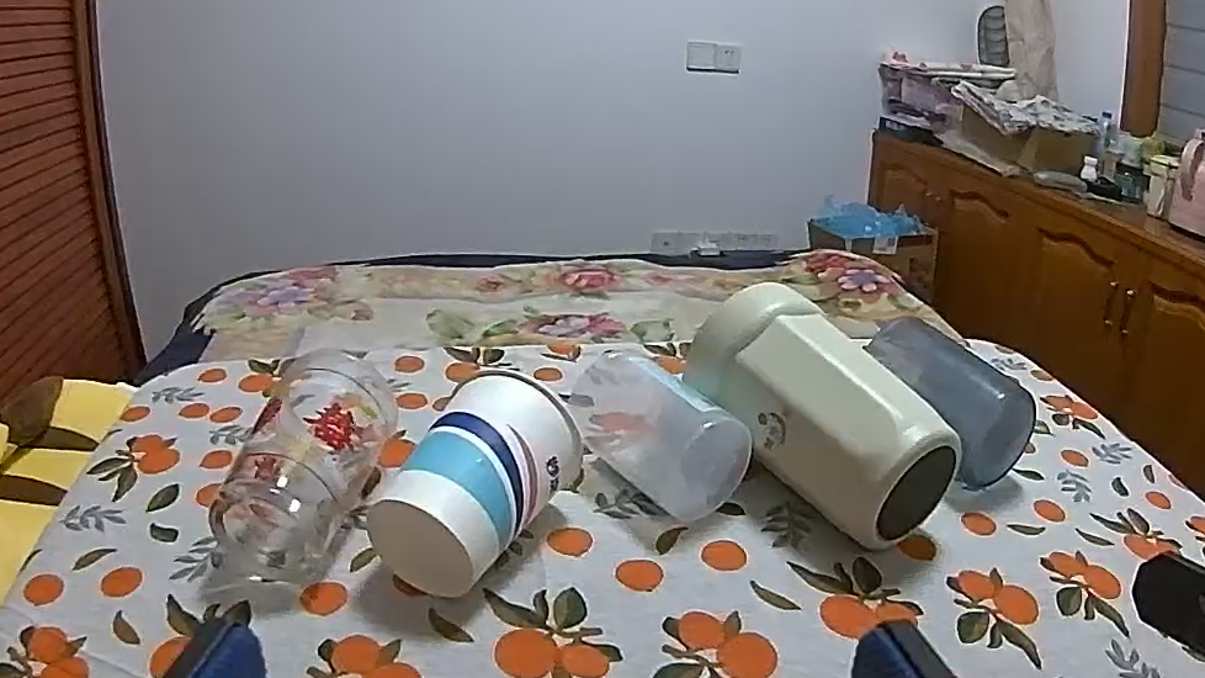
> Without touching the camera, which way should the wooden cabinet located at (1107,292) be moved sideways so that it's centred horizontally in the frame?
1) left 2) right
1
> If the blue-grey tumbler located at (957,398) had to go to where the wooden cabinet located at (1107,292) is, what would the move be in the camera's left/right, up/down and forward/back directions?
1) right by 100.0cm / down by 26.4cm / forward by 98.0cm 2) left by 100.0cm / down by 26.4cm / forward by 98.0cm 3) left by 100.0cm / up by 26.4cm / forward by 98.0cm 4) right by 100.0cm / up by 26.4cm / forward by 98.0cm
4
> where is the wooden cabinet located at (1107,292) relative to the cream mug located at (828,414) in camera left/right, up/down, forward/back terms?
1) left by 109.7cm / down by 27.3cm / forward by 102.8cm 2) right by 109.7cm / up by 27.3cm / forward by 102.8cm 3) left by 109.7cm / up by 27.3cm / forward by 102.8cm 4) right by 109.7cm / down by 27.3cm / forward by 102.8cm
2
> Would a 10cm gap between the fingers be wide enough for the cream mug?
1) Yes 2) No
1
